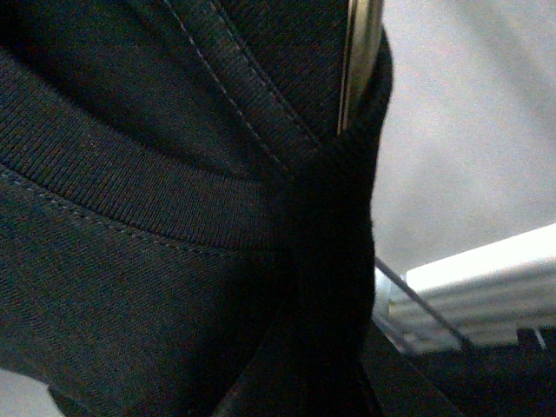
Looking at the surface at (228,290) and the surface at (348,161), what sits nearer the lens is the surface at (348,161).
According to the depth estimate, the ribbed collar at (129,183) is 3.4 in from the camera.
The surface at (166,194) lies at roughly 3.5 in from the camera.
